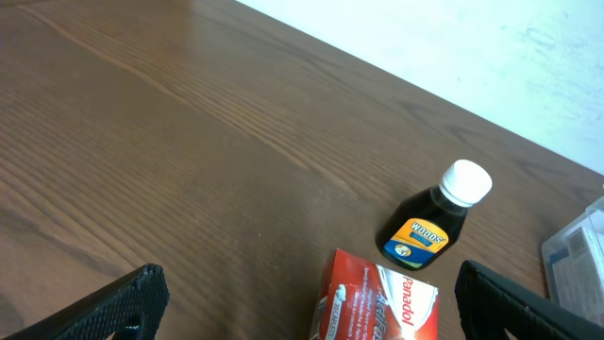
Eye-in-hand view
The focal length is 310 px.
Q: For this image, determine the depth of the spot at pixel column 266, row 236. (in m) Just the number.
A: 0.268
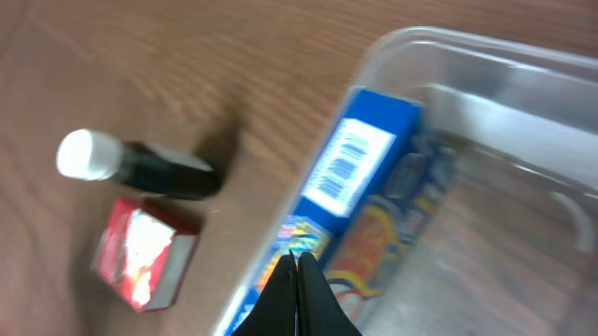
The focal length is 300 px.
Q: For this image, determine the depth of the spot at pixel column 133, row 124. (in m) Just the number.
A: 0.346
